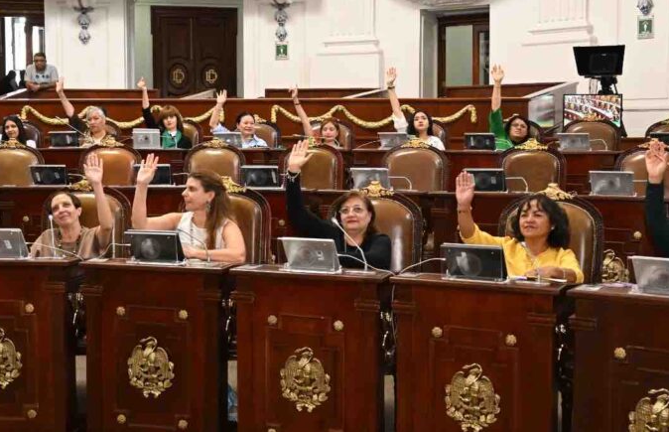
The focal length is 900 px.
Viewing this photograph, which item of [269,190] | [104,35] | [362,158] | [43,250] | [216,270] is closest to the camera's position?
[216,270]

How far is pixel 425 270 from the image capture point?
4324 mm

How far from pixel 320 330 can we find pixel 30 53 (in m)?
12.1

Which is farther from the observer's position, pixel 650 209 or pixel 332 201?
pixel 332 201

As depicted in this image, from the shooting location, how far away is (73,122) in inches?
353

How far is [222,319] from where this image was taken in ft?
10.5

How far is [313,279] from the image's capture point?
297 cm

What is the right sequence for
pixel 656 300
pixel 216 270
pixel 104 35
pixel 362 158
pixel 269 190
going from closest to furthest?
pixel 656 300 < pixel 216 270 < pixel 269 190 < pixel 362 158 < pixel 104 35

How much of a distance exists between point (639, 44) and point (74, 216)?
790 centimetres

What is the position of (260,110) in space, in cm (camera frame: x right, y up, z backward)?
(-80, 114, -970)

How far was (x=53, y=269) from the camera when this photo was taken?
10.5 ft

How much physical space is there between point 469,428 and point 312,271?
70cm

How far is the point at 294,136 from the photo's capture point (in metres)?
8.59

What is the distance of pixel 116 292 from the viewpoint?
10.4 ft

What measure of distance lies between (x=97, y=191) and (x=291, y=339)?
4.36 feet

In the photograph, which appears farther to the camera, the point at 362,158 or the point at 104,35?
the point at 104,35

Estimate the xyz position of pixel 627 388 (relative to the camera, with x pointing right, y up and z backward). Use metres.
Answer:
(0.84, -0.49, -2.62)

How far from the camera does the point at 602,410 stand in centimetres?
266

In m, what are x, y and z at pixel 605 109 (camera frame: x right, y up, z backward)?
(2.65, 1.04, -8.85)

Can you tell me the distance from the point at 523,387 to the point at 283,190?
277 cm

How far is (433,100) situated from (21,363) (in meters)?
6.78

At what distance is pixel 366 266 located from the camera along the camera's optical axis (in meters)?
3.11
